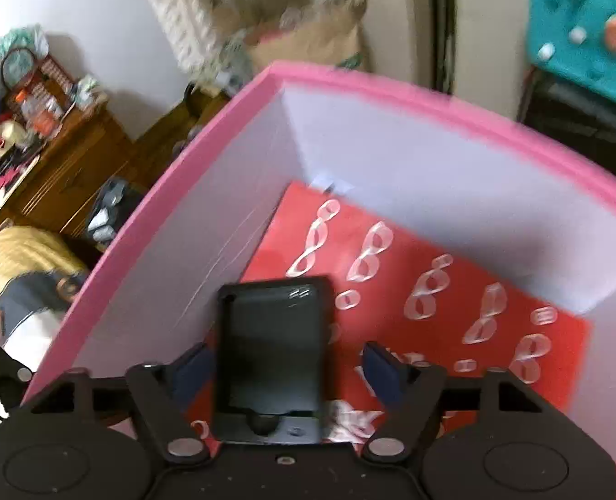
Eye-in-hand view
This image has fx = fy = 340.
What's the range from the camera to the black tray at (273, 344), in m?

0.182 m

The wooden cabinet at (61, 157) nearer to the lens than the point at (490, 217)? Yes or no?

no

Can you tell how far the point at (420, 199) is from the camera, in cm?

18.6 cm

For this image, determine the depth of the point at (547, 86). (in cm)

46.4 cm

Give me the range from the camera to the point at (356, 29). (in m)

0.861 m

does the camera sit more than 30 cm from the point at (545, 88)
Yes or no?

yes

